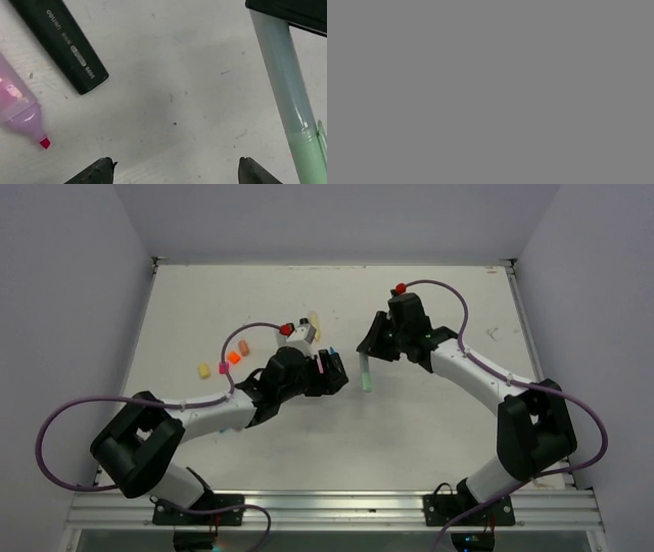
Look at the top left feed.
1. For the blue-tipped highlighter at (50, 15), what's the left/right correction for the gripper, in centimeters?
left: 7.9 cm
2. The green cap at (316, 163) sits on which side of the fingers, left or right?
right
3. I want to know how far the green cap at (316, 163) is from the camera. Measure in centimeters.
about 15.3 cm
